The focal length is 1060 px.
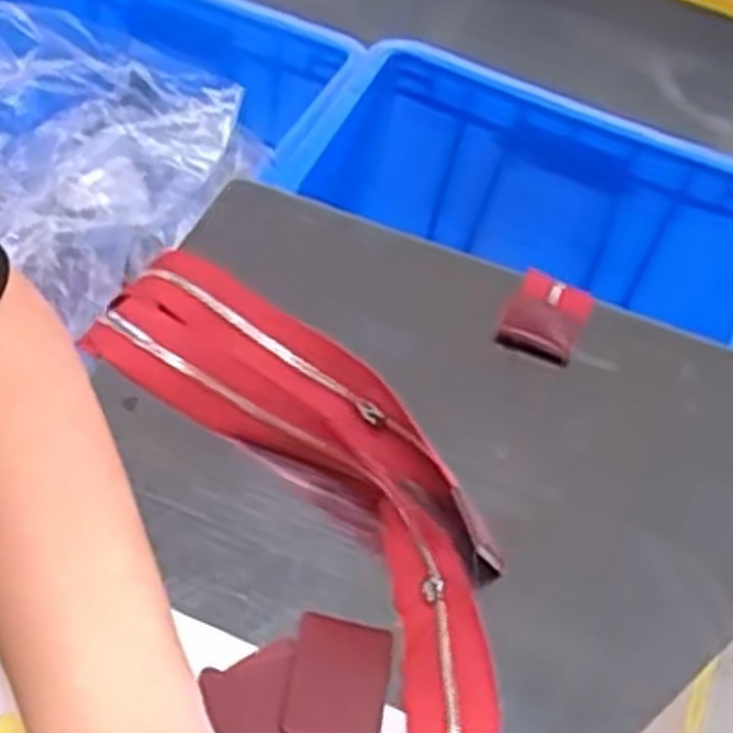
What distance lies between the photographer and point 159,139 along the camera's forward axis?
84.4 centimetres

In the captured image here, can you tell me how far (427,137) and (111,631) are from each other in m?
0.758

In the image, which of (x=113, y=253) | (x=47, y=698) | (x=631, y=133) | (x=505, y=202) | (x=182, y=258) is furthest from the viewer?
(x=505, y=202)

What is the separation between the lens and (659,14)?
7.723ft

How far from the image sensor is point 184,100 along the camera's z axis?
35.47 inches

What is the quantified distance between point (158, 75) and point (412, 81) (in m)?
0.218

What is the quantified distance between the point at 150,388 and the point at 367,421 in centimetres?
9.4

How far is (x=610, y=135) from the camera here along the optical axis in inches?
35.85

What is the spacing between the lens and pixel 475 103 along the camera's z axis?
946mm

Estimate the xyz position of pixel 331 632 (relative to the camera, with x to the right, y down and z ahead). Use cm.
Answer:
(-1.3, 9.9, 38.7)

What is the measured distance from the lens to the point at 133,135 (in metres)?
0.851

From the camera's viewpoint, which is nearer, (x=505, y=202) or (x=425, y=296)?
(x=425, y=296)

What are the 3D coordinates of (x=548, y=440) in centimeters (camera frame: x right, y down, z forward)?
(7.7, 3.3, 46.0)

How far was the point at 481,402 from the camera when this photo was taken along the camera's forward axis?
46.8cm

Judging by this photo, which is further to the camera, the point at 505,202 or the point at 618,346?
the point at 505,202

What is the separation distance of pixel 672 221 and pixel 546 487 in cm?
55.0

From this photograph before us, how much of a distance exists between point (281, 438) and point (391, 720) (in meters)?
0.124

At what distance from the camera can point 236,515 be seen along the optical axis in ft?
1.371

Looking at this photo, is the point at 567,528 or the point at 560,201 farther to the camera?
the point at 560,201

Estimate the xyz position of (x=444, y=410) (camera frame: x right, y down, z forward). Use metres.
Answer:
(0.032, 0.020, 0.460)

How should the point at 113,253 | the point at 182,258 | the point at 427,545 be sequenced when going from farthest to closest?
the point at 113,253 > the point at 182,258 > the point at 427,545

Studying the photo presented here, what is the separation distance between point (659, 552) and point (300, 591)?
0.143 metres

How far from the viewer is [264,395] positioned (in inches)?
17.16
